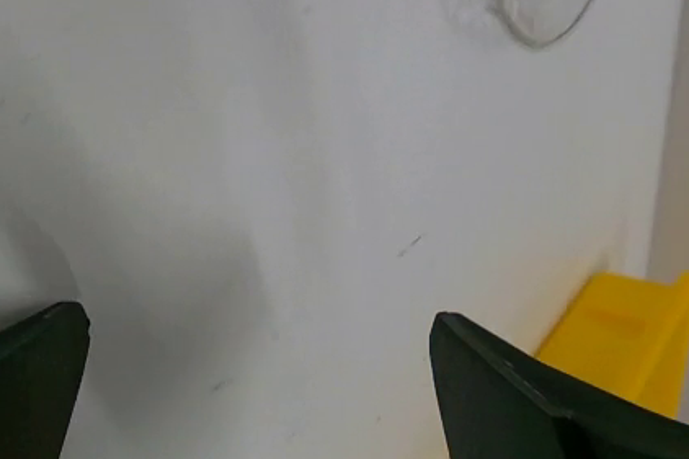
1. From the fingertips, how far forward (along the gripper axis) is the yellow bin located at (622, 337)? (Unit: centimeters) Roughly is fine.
Around 12 centimeters
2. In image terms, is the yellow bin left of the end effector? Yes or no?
No
